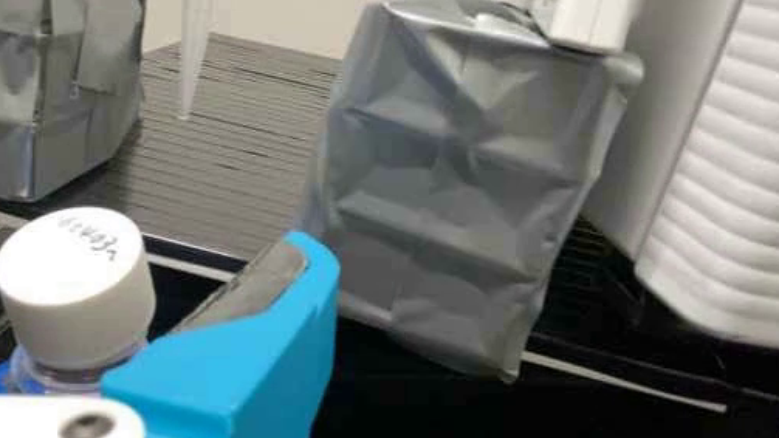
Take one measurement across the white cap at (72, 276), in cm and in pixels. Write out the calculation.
Real span: about 4.4 cm
Opposite edges: (57, 213), (95, 366)
Apparent span = sqrt((95 - 57)^2 + (366 - 213)^2) = 158 px
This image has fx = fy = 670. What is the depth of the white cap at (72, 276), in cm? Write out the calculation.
Depth = focal length * real span / apparent span = 670 * 4.4 / 158 = 18.7 cm
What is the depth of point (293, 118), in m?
0.504
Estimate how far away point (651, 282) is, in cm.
22.0
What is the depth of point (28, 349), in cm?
18.4
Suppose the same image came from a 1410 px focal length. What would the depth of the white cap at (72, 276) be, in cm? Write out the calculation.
Depth = focal length * real span / apparent span = 1410 * 4.4 / 158 = 39.3 cm
